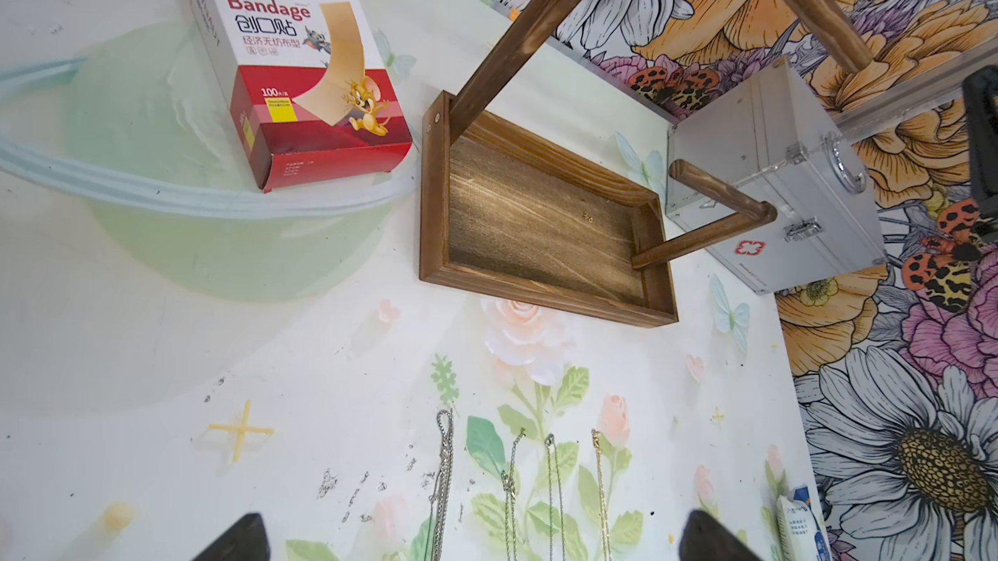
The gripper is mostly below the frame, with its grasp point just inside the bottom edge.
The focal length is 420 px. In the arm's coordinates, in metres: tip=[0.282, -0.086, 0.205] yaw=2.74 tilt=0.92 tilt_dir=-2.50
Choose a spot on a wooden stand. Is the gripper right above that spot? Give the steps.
Wooden stand: pixel (540, 229)
Where the gripper would land: (296, 472)
Offset right in the picture ≈ 0.211 m
Offset up in the picture ≈ 0.207 m
Picture right, in the arm's axes = (cos(yaw), sin(yaw)) = (cos(2.74), sin(2.74)) = (-0.920, 0.391)
Picture up, in the arm's axes = (-sin(yaw), cos(yaw)) = (-0.391, -0.920)
Move = offset right * picture right + offset up * picture up = 0.211 * (-0.920, 0.391) + 0.207 * (-0.391, -0.920) = (-0.275, -0.108) m
Goal = tip + move = (0.282, -0.086) + (-0.275, -0.108) = (0.007, -0.194) m
Distance to move = sqrt((-0.275)^2 + (-0.108)^2) = 0.295 m
Lined up (within 0.02 m)? 0.295 >= 0.02, so no
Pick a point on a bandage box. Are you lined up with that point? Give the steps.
Bandage box: pixel (298, 65)
Where the gripper would land: (296, 472)
Offset right in the picture ≈ -0.033 m
Offset up in the picture ≈ 0.239 m
Picture right, in the arm's axes = (cos(yaw), sin(yaw)) = (cos(2.74), sin(2.74)) = (-0.920, 0.391)
Picture up, in the arm's axes = (-sin(yaw), cos(yaw)) = (-0.391, -0.920)
Move = offset right * picture right + offset up * picture up = -0.033 * (-0.920, 0.391) + 0.239 * (-0.391, -0.920) = (-0.063, -0.233) m
Goal = tip + move = (0.282, -0.086) + (-0.063, -0.233) = (0.219, -0.319) m
Distance to move = sqrt((-0.063)^2 + (-0.233)^2) = 0.241 m
Lined up (within 0.02 m)? 0.241 >= 0.02, so no
